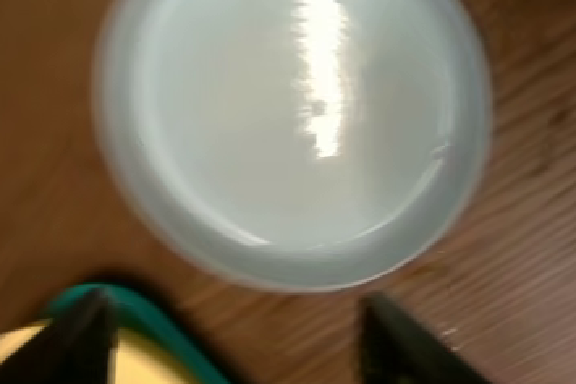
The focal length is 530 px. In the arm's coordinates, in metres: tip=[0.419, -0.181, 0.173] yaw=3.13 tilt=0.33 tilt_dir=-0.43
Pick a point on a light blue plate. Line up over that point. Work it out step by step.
Light blue plate: pixel (290, 93)
Where the gripper would land: (345, 96)
Offset right in the picture ≈ -0.027 m
Offset up in the picture ≈ 0.000 m
Picture right, in the arm's axes = (cos(yaw), sin(yaw)) = (cos(3.13), sin(3.13)) = (-1.000, 0.012)
Picture up, in the arm's axes = (-sin(yaw), cos(yaw)) = (-0.012, -1.000)
Move = offset right × picture right + offset up × picture up = -0.027 × (-1.000, 0.012) + 0.000 × (-0.012, -1.000) = (0.027, 0.000) m
Target = tip + move = (0.419, -0.181) + (0.027, 0.000) = (0.446, -0.181) m
Length of the move = √(0.027² + 0.000²) = 0.027 m
Already lined up (within 0.02 m)? 0.027 ≥ 0.02, so no
